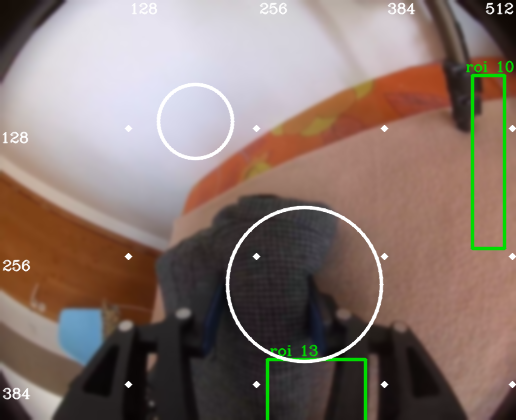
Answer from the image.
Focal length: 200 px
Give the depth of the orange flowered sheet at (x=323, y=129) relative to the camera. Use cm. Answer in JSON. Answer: {"result_cm": 18.7}
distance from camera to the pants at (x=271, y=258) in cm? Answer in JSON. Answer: {"result_cm": 10.3}
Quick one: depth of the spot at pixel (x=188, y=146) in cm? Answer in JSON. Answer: {"result_cm": 34.4}
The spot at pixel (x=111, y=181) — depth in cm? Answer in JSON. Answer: {"result_cm": 55.7}
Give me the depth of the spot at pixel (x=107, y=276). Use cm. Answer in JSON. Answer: {"result_cm": 107.0}
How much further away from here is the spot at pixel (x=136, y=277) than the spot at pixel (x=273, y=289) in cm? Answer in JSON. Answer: {"result_cm": 115.4}
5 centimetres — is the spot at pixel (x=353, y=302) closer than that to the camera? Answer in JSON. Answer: {"result": false}
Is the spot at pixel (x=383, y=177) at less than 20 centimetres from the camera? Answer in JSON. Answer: {"result": true}
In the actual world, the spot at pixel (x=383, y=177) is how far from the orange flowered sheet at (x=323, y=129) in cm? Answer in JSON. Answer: {"result_cm": 10.0}
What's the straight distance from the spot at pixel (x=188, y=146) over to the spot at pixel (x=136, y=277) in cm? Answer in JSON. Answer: {"result_cm": 132.7}
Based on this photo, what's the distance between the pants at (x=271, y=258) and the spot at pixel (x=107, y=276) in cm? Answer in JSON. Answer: {"result_cm": 150.6}
